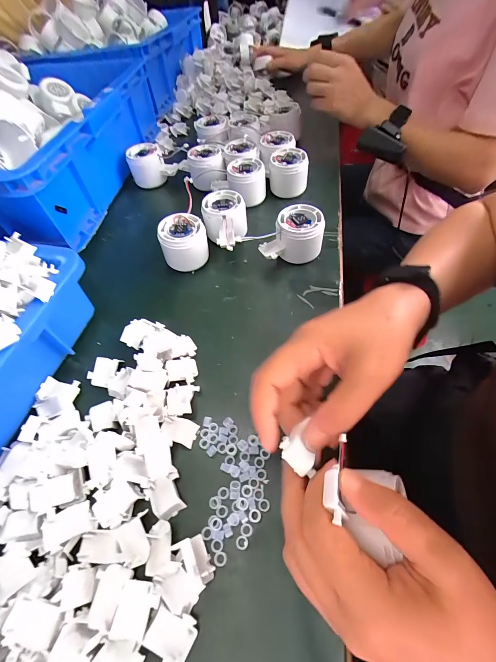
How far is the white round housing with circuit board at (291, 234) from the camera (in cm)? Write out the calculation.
Opposite edges: (258, 247), (322, 247)
Real span ≈ 8.1 cm
Span in pixels = 322 − 258 = 64 px
Focal length ≈ 290 px
Distance = focal length × real span / span in pixels = 290 × 8.1 / 64 = 36.7 cm
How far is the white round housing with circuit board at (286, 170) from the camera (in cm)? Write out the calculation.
Opposite edges: (288, 147), (288, 199)
Real span ≈ 8.0 cm
Span in pixels = 199 − 147 = 52 px
Distance = focal length × real span / span in pixels = 290 × 8.0 / 52 = 44.6 cm
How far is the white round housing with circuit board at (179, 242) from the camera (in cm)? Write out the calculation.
Opposite edges: (185, 212), (185, 272)
Real span ≈ 7.8 cm
Span in pixels = 272 − 212 = 60 px
Distance = focal length × real span / span in pixels = 290 × 7.8 / 60 = 37.7 cm
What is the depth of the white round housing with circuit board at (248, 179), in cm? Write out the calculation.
Opposite edges: (248, 157), (248, 208)
Real span ≈ 7.8 cm
Span in pixels = 208 − 157 = 51 px
Distance = focal length × real span / span in pixels = 290 × 7.8 / 51 = 44.4 cm
